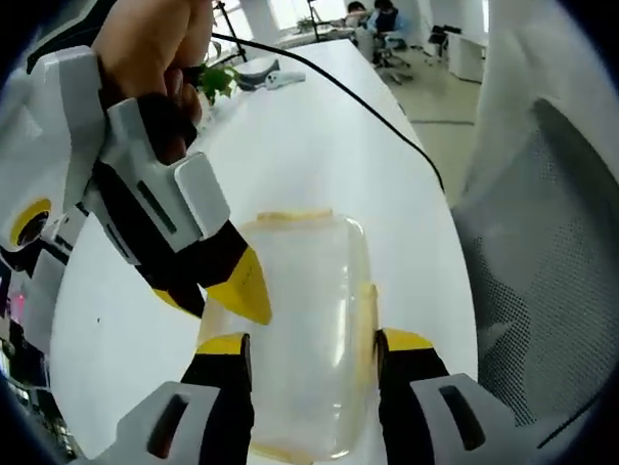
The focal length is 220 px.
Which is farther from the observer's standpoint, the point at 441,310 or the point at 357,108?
the point at 357,108

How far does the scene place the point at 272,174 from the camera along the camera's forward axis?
31.9cm

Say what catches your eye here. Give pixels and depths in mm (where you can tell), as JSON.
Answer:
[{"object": "grey mesh chair", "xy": [551, 294]}, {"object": "clear plastic container", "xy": [311, 294]}, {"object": "black cable", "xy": [367, 107]}, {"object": "white table", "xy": [316, 140], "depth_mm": 343}]

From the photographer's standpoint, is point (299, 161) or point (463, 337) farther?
point (299, 161)

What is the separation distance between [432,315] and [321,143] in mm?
294

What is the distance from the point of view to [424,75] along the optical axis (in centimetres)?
220.8

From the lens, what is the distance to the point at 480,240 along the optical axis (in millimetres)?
182

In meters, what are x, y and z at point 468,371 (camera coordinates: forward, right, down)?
(0.124, 0.142, 0.124)

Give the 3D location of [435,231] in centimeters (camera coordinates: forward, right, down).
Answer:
(20.7, 13.6, -0.1)

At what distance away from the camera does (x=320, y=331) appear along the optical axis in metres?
0.180

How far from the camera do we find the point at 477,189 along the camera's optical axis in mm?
182

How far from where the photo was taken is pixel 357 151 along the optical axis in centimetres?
30.6

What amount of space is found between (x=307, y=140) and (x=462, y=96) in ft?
9.060

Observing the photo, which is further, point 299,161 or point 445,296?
point 299,161

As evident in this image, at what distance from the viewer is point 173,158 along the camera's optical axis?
0.072 metres

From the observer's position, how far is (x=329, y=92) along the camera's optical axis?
1.512 feet

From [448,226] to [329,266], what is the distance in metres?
0.140

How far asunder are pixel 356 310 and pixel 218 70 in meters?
0.618
